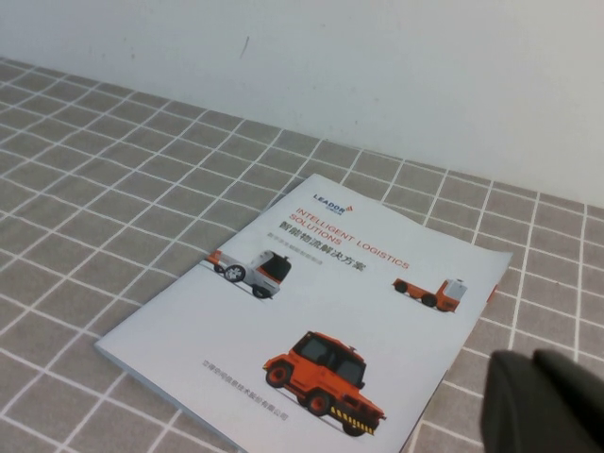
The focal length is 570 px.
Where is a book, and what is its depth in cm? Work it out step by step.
Position in the image: (312, 312)
Endpoints: (208, 254), (436, 388)
Size in pixels = √((436 − 208)² + (388 − 254)²) = 264 px
True size ≈ 21.9 cm
Distance = focal length × true size / size in pixels = 570 × 21.9 / 264 = 47.3 cm
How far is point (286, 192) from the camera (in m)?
0.596
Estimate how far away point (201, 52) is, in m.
0.681
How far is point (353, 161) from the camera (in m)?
0.658
